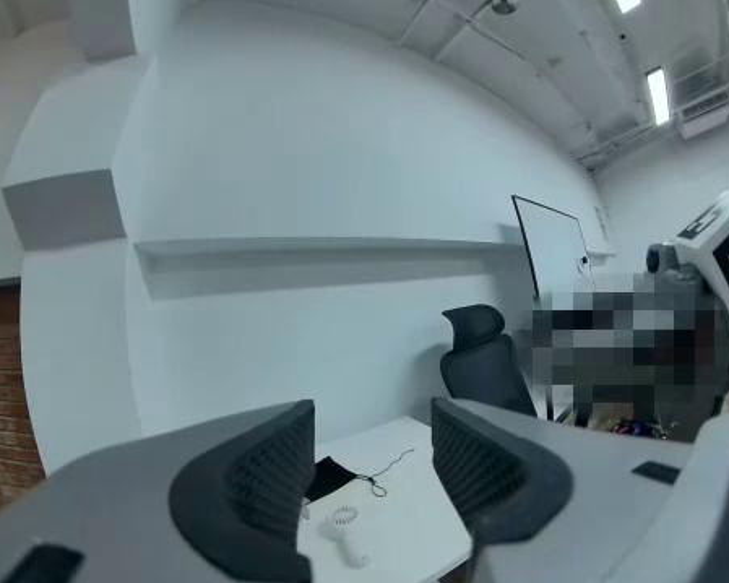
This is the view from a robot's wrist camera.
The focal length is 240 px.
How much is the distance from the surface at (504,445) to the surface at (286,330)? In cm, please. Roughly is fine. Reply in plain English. The estimated distance from the surface at (286,330) to the surface at (504,445) is 88 cm.
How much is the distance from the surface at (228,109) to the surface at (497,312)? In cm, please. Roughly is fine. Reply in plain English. The estimated distance from the surface at (497,312) to the surface at (228,109) is 140 cm.
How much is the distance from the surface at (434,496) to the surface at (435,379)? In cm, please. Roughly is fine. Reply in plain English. The estimated distance from the surface at (435,379) to the surface at (434,496) is 68 cm.
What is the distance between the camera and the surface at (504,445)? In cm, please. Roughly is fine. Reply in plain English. The distance from the camera to the surface at (504,445) is 5 cm.
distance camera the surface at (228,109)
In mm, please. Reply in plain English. The depth of the surface at (228,109) is 730 mm.
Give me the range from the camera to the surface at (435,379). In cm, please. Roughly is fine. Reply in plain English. Along the camera's viewing axis, the surface at (435,379) is 111 cm out.
